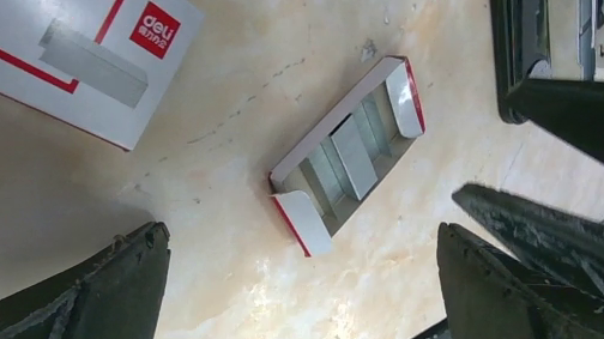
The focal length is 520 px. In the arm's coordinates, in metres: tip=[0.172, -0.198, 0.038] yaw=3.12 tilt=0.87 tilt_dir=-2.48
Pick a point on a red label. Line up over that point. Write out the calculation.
Red label: at (155, 29)
Going straight down, the gripper lands at: (237, 203)
Gap right in the image ≈ -0.031 m
Gap up in the image ≈ 0.058 m
Image right, in the arm's axes = (cos(yaw), sin(yaw)) = (cos(3.12), sin(3.12)) = (-1.000, 0.022)
Image up, in the arm's axes = (-sin(yaw), cos(yaw)) = (-0.022, -1.000)
Move = gap right × image right + gap up × image up = -0.031 × (-1.000, 0.022) + 0.058 × (-0.022, -1.000) = (0.030, -0.059) m
New position = tip + move = (0.172, -0.198) + (0.030, -0.059) = (0.202, -0.257) m
Distance to move = √(0.030² + (-0.059)²) = 0.066 m
Lined up already (within 0.02 m)? 0.066 ≥ 0.02, so no
